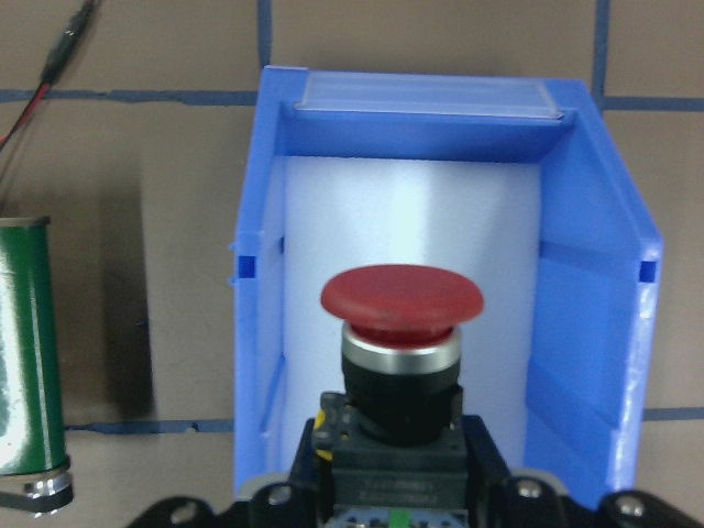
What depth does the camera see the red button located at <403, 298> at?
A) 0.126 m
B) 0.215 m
A
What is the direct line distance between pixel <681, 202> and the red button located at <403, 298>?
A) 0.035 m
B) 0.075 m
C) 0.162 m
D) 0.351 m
D
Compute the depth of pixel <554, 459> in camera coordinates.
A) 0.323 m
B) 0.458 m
A
